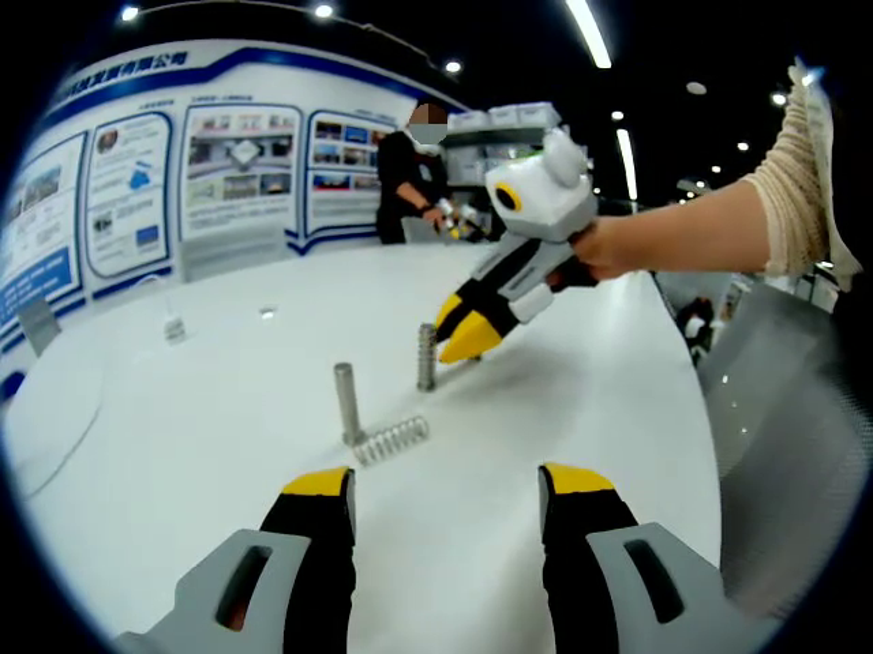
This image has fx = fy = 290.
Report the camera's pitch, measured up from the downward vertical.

68 deg

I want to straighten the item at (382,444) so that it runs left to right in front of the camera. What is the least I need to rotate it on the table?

40 deg

